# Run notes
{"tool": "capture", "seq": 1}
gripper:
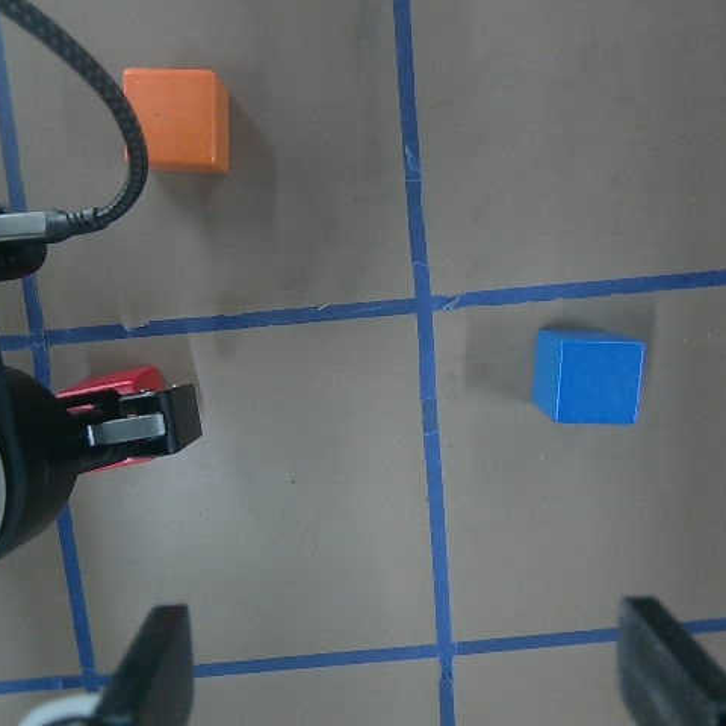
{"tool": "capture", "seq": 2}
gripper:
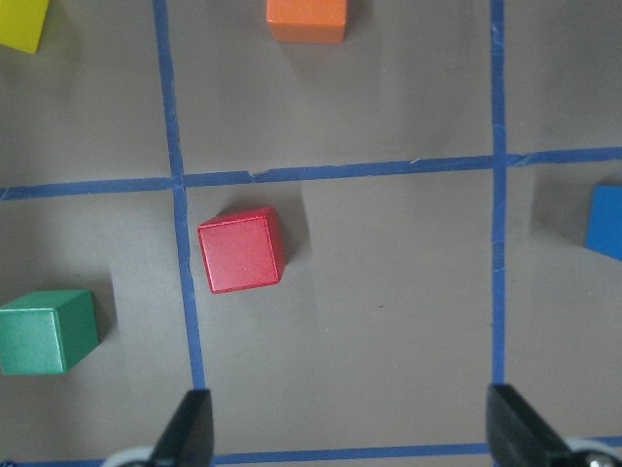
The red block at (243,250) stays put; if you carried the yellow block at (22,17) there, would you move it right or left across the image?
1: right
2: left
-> 1
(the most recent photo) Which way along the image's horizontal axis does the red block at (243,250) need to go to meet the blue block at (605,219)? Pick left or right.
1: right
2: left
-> 1
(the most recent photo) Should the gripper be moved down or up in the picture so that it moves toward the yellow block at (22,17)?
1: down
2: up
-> 2
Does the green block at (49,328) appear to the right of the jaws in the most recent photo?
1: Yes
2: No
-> 2
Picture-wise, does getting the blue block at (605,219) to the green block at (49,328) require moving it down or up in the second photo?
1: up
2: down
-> 2
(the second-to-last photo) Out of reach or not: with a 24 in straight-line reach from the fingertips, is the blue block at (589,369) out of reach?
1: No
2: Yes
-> 1
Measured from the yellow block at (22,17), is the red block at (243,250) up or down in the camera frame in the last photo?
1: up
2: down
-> 2
